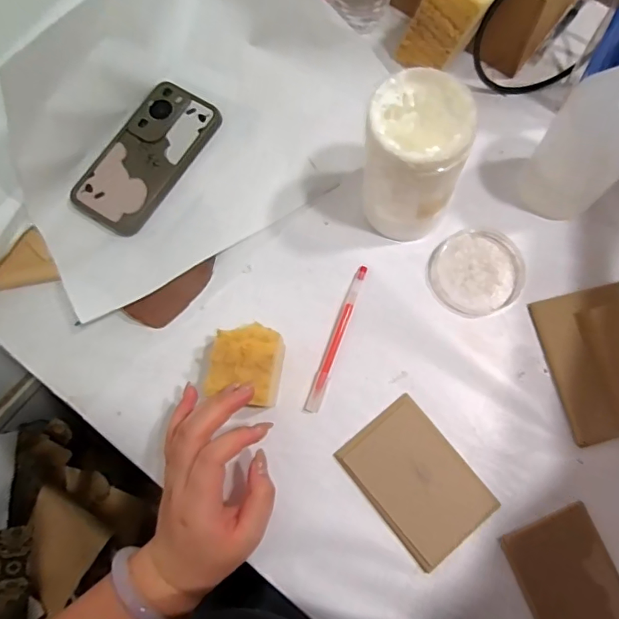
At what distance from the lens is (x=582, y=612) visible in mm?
358

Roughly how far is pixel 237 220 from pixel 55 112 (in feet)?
0.573

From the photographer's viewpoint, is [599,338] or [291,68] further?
[291,68]

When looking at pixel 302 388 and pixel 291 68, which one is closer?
pixel 302 388

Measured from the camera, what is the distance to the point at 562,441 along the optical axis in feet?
1.293

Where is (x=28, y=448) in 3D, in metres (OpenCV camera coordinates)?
(-0.404, 0.203, 0.732)

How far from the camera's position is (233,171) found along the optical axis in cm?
48.8

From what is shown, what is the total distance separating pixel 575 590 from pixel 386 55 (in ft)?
1.798

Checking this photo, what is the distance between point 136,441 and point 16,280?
0.647 feet

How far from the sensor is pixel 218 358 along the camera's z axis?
1.323 ft

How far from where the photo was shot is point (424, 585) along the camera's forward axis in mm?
378

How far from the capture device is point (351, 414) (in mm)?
425

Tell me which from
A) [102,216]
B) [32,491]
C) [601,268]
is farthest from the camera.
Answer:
[32,491]

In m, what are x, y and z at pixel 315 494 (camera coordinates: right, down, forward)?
(0.007, 0.159, 0.403)

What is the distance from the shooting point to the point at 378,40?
530 millimetres

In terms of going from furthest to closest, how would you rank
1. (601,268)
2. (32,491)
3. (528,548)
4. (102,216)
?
(32,491)
(102,216)
(601,268)
(528,548)

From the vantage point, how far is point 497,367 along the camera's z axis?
416 millimetres

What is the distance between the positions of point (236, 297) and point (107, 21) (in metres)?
0.269

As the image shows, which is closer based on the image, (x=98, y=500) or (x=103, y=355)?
(x=103, y=355)

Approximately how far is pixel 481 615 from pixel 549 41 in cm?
57.8

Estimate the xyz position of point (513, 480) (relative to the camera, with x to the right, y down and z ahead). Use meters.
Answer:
(0.180, 0.150, 0.393)

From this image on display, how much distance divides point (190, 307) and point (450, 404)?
0.261 m

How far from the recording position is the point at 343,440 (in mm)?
419
